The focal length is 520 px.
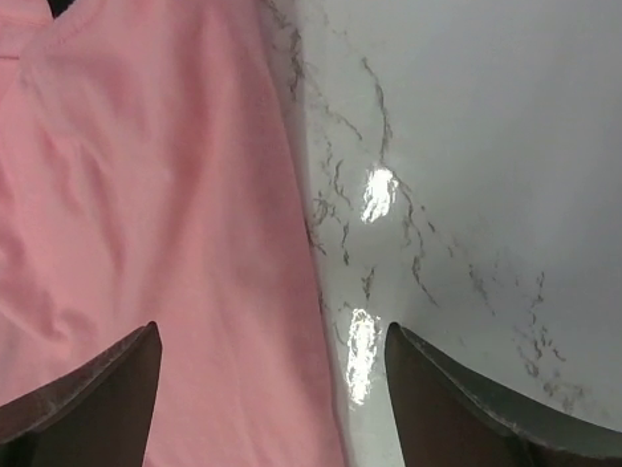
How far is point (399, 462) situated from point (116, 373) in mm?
102

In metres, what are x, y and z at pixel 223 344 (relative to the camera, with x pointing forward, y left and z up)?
(0.181, 0.031, -0.039)

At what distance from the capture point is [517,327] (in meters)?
0.138

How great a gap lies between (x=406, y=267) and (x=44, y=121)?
14.4 cm

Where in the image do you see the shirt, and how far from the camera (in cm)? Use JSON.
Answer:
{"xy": [134, 240], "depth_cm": 18.7}

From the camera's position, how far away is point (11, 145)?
21.9 cm

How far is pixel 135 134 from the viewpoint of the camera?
164mm

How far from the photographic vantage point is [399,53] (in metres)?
0.138

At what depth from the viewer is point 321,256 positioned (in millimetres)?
162

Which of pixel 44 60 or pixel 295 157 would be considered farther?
pixel 44 60

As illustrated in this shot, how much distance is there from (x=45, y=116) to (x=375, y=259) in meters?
0.131

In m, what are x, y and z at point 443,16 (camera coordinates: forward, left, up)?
(0.131, -0.032, 0.053)

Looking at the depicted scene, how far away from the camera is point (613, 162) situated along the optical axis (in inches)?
4.76

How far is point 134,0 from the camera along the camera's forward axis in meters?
0.151

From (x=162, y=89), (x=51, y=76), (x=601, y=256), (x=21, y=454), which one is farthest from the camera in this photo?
(x=51, y=76)

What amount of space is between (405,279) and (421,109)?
4.7 centimetres

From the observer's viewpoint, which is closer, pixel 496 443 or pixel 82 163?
pixel 496 443

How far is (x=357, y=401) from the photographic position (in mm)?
167
